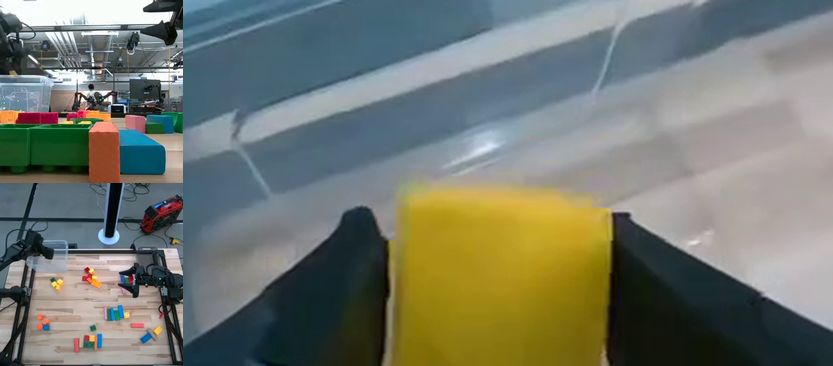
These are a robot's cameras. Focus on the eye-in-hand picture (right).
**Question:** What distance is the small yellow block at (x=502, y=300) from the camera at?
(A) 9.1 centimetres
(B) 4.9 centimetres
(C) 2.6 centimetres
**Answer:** A

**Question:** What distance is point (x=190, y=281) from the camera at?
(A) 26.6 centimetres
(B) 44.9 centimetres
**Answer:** A

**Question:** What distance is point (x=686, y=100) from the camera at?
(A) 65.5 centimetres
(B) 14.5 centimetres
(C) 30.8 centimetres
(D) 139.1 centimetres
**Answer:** C

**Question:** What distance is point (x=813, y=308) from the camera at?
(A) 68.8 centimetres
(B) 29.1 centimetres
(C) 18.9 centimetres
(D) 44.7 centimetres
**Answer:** B

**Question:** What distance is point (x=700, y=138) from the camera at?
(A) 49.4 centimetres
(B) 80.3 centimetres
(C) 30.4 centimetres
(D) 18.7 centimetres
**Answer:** C

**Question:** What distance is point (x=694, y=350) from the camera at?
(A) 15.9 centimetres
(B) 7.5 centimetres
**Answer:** B

